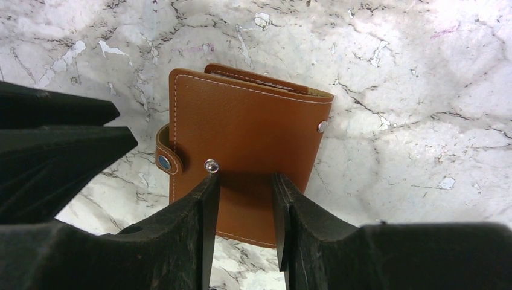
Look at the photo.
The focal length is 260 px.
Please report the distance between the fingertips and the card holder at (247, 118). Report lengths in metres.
0.037 m.
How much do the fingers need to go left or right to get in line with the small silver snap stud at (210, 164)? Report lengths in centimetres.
Left: 2.0 cm.
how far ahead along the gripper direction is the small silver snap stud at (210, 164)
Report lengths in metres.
0.005 m.
